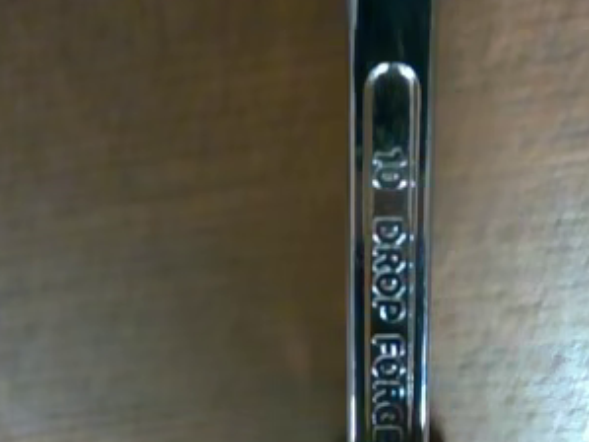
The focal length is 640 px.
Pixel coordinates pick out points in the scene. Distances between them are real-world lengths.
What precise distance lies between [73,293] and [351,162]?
4.2cm

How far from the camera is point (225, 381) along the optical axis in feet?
0.31

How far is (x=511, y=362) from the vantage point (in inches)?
3.44

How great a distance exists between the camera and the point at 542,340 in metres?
0.09

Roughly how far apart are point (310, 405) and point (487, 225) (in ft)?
0.12

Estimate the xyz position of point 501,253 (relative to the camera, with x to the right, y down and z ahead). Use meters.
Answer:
(0.028, 0.004, 0.083)

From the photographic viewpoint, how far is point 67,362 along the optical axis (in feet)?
0.31

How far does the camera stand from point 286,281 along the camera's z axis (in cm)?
8.7

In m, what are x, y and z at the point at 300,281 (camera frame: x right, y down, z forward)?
(0.001, 0.008, 0.087)

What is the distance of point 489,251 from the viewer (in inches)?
3.26

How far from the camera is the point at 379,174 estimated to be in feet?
0.26

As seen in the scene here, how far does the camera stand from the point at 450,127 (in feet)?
0.26

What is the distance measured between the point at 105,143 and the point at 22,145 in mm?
10

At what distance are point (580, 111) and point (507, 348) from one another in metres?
0.03

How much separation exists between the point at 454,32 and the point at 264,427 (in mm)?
61

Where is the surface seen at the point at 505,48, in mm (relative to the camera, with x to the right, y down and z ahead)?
(25, -21, 75)

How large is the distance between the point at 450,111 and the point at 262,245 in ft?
0.10

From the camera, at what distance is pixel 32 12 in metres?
0.08
